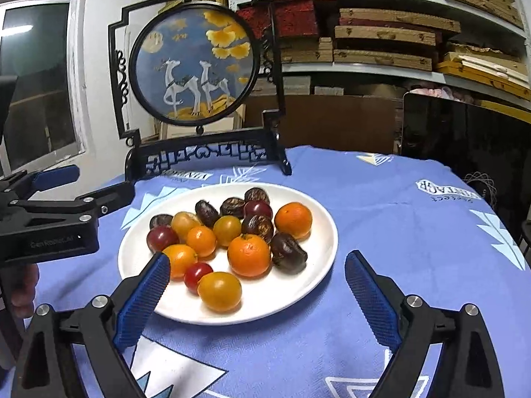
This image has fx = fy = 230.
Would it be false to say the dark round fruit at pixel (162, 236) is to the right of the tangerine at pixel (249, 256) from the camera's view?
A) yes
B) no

A)

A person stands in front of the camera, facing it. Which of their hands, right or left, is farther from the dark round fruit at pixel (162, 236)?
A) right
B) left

B)

